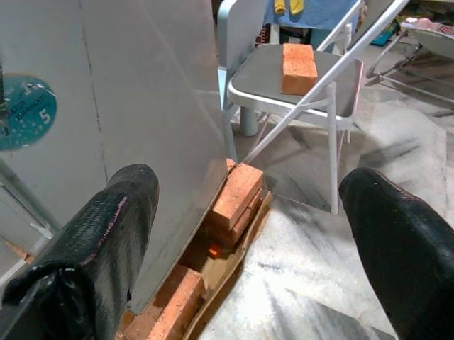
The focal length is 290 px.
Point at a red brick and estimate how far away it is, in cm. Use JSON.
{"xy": [300, 76], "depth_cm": 75.6}
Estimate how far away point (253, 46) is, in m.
0.95
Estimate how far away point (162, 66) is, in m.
0.43
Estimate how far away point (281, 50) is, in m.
0.95
